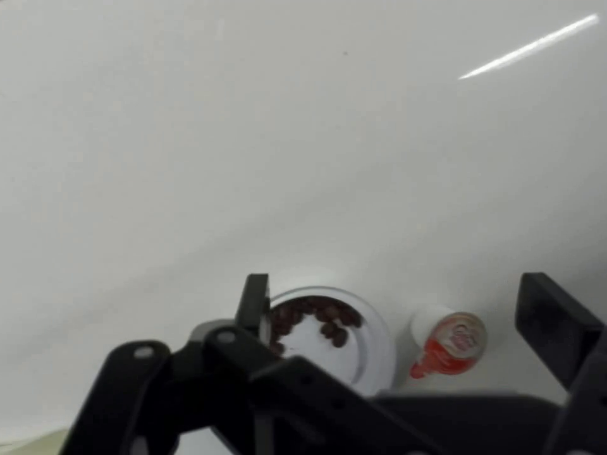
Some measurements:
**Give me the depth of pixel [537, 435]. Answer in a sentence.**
The distance from the camera to pixel [537, 435] is 8.4 centimetres.

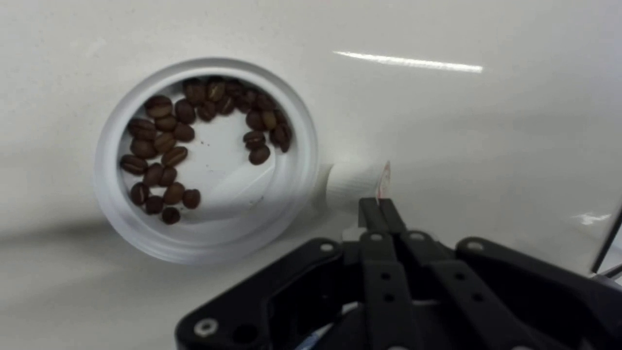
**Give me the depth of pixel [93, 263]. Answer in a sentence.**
The distance from the camera to pixel [93, 263] is 15.9 centimetres.

